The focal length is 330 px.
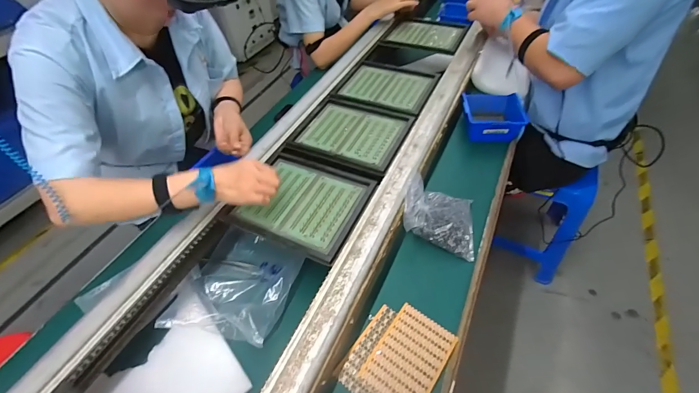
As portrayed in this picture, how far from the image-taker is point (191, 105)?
706 mm

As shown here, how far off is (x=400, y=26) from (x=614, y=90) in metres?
0.58

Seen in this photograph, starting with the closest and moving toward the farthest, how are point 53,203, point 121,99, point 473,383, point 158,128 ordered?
point 53,203 → point 121,99 → point 158,128 → point 473,383

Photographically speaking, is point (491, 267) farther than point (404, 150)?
Yes

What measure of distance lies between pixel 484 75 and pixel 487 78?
0.02 metres

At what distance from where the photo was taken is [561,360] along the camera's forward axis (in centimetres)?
113.8

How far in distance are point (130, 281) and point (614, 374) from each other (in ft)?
4.57

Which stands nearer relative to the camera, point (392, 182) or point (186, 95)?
point (392, 182)

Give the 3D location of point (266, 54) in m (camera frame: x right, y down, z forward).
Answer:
(-0.571, -0.974, 2.280)

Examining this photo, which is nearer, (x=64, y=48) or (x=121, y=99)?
(x=64, y=48)

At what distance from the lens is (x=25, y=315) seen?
1.17 metres

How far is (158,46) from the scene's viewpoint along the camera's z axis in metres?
0.62

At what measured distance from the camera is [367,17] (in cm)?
97.2

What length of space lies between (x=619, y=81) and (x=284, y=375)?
0.82 m

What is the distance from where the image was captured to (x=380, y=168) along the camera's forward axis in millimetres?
621

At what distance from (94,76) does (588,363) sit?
5.051 ft

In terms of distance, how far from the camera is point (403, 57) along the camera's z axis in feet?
3.42

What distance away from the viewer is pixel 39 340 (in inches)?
21.97

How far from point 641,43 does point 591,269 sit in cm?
85.1

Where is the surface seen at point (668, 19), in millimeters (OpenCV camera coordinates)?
(573, -317, 595)

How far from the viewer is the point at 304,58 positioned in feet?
3.97

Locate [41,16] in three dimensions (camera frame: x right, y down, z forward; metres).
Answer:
(-0.460, -0.269, 0.495)

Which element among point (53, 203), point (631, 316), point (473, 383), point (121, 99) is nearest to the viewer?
point (53, 203)
